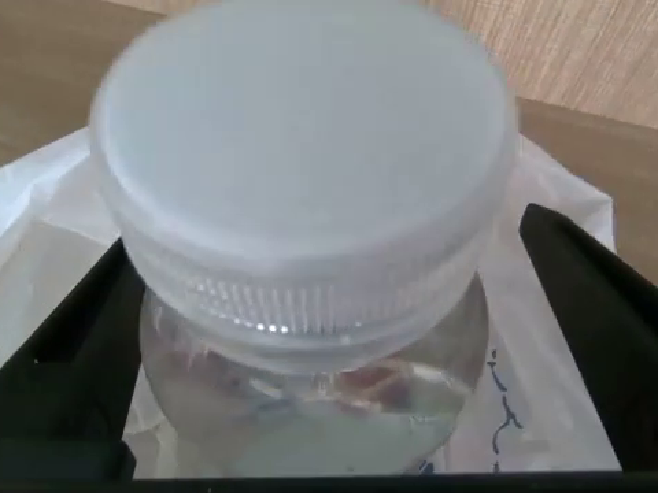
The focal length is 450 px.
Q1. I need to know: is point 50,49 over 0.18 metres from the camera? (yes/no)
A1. yes

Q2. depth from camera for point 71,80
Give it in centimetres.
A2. Approximately 34.8 centimetres.

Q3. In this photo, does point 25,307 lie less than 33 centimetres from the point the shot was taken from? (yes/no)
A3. yes

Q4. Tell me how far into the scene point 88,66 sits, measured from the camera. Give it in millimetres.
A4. Depth: 359 millimetres.

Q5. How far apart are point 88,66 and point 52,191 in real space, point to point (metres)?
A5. I'd say 0.249 metres.

